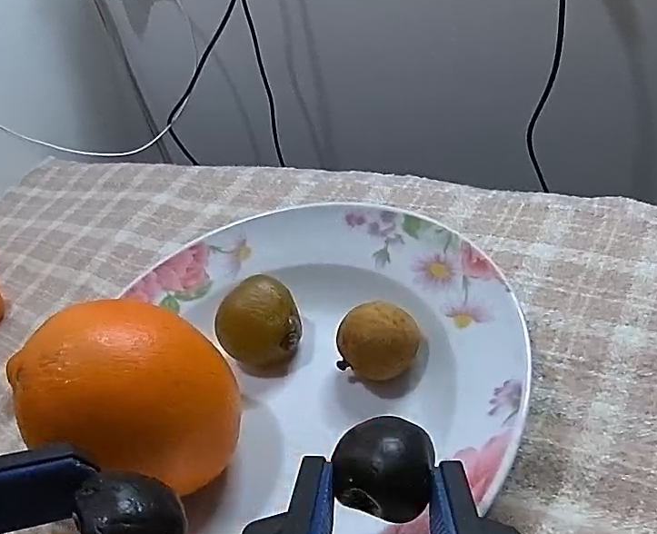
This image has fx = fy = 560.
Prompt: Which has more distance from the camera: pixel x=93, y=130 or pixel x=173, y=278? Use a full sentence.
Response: As for pixel x=173, y=278 and pixel x=93, y=130, the farther away is pixel x=93, y=130.

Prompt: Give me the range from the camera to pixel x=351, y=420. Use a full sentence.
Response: Pixel x=351, y=420 sits 18.9 centimetres from the camera.

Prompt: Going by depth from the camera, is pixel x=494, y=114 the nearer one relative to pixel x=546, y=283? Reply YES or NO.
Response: NO.

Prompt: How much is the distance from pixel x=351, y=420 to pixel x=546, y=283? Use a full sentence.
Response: Taking depth into account, pixel x=351, y=420 and pixel x=546, y=283 are 10.0 centimetres apart.

